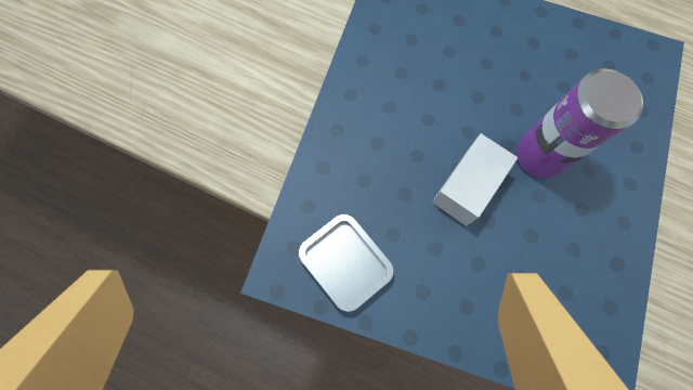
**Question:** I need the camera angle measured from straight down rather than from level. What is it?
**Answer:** about 16 degrees

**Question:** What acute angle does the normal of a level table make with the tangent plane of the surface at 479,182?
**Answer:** about 90 degrees

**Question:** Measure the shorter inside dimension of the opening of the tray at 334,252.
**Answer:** about 2 inches

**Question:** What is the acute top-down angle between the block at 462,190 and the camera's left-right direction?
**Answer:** about 54 degrees

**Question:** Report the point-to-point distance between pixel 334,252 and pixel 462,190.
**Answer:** about 5 inches

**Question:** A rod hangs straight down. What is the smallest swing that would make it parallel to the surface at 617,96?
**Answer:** about 90 degrees

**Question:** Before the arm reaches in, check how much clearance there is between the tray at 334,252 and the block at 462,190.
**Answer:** about 3 inches

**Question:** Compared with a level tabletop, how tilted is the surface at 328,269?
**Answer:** about 0 degrees

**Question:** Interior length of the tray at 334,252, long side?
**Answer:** about 3 inches

